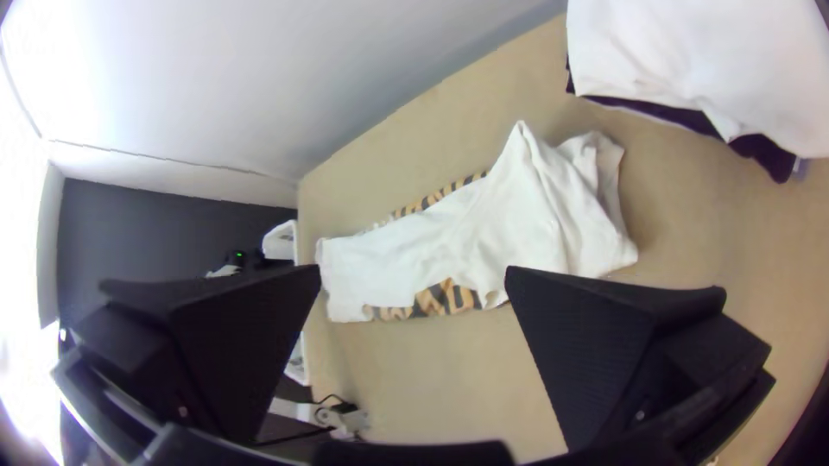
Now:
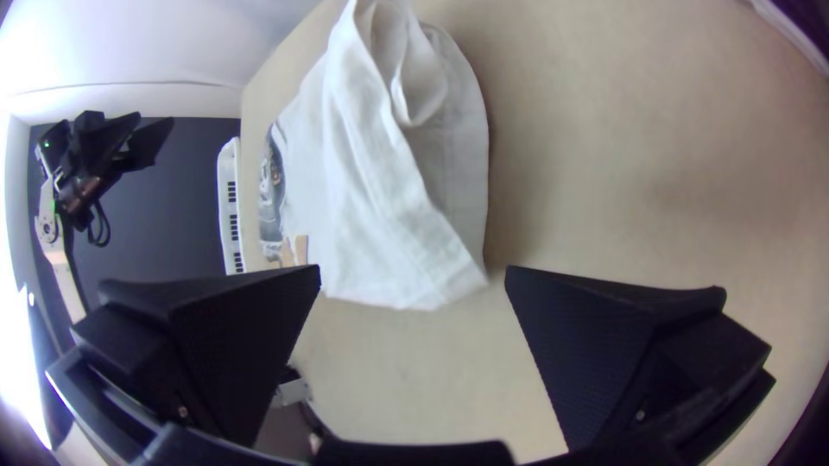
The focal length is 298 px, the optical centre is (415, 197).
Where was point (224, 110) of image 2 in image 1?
[261, 197]
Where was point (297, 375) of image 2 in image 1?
[357, 407]
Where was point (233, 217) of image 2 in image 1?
hidden
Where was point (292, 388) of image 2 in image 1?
[352, 418]
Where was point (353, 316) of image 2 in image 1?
[423, 331]
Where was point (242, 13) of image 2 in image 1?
[304, 119]
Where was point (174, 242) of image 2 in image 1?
hidden
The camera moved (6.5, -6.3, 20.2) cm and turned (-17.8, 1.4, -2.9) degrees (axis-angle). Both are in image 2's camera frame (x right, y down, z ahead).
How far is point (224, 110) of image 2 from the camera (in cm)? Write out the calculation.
In image 1: (261, 197)
Lens distortion: too large to triangulate
Depth by eye ≈ 124.1 cm
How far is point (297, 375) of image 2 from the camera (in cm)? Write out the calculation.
In image 1: (357, 407)
Lens distortion: too large to triangulate
Depth by eye ≈ 49.9 cm
